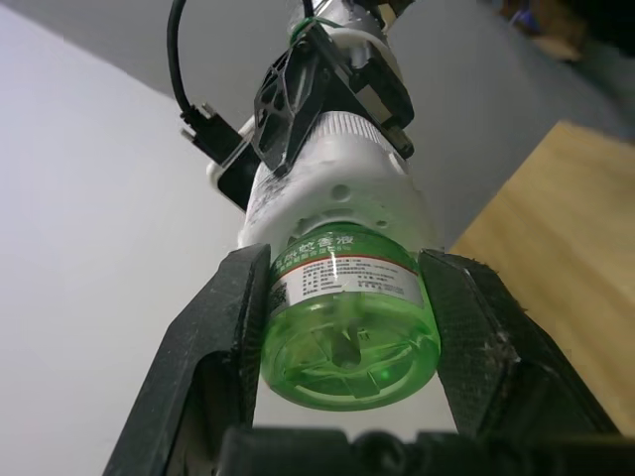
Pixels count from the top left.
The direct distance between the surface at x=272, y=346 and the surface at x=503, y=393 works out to 0.046 meters.
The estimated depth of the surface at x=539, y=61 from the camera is 0.806 meters.
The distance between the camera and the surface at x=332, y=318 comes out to 0.081 meters.
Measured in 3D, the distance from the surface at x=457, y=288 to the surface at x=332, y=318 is 0.027 meters.
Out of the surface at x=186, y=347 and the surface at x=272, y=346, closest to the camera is the surface at x=186, y=347.
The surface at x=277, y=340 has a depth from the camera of 0.084 meters.
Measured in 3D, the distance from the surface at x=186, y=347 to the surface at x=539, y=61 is 0.966 meters.
